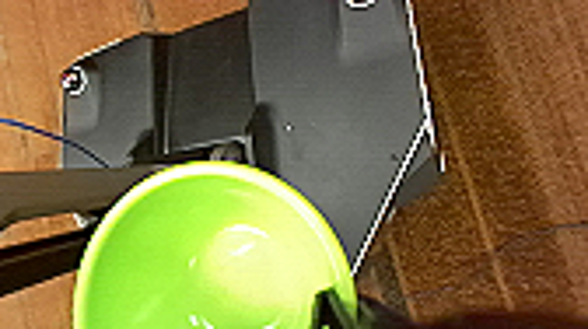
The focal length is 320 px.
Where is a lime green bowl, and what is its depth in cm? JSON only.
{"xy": [215, 253], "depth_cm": 17.9}
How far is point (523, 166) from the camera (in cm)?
61.3
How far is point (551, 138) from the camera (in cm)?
59.9
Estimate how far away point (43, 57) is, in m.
1.030
